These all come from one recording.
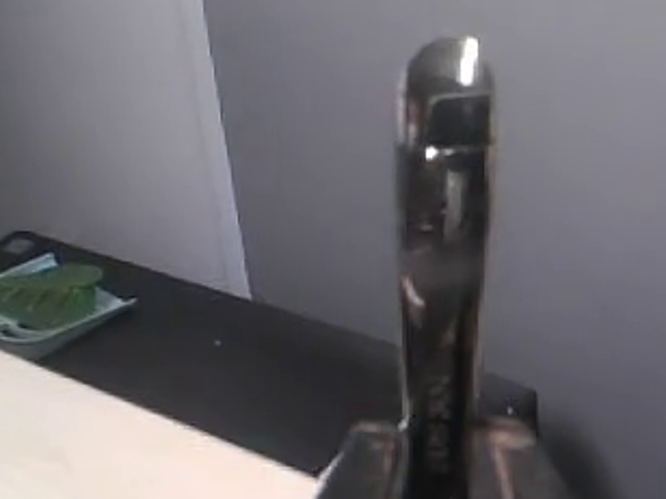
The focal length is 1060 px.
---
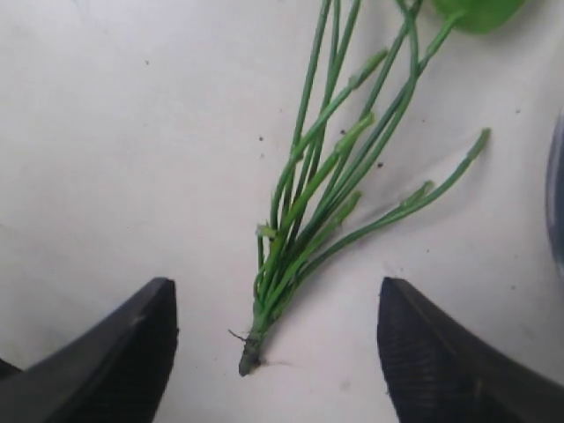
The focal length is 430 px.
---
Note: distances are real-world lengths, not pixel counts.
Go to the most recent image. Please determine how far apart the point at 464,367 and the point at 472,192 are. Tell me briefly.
Looks like 14.9 centimetres.
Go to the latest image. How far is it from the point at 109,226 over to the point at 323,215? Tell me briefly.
Close to 12.2 centimetres.
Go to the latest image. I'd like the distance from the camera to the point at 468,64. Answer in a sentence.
The camera is 19.3 centimetres from the point at 468,64.
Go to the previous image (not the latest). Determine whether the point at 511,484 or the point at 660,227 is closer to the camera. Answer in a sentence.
The point at 511,484 is in front.
